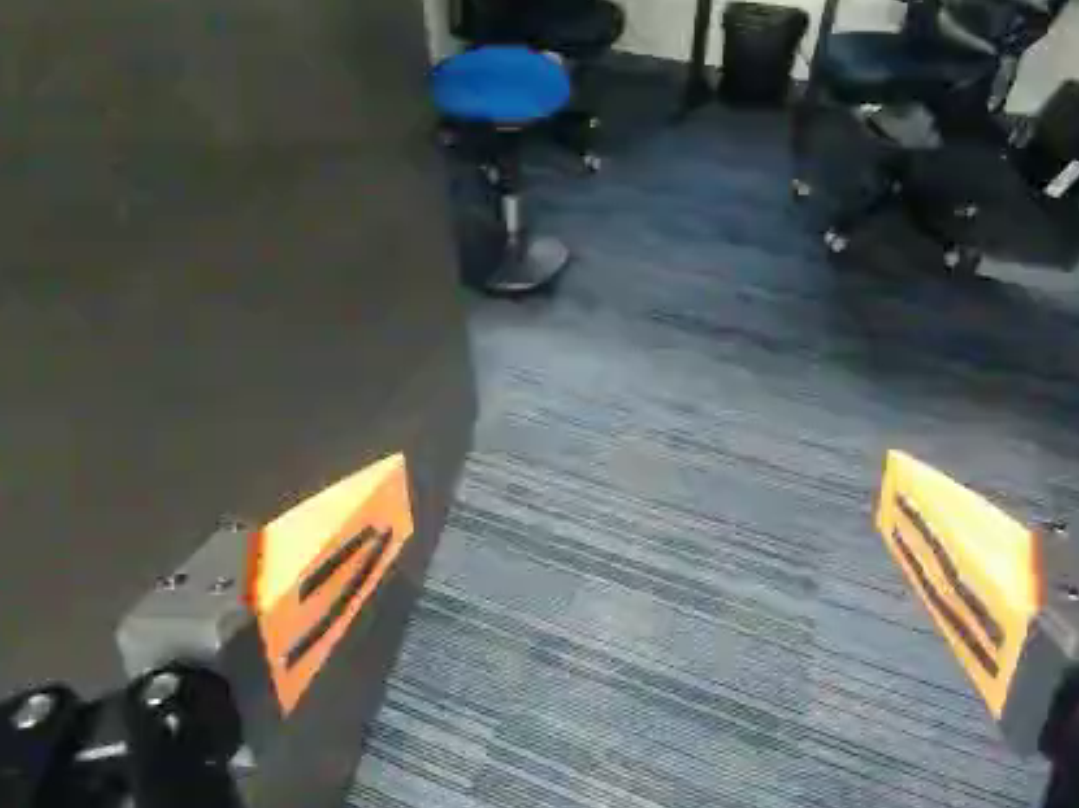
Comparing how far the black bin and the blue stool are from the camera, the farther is the black bin.
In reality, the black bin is 0.31 m wide.
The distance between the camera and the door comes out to 0.34 m.
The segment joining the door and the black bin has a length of 2.83 m.
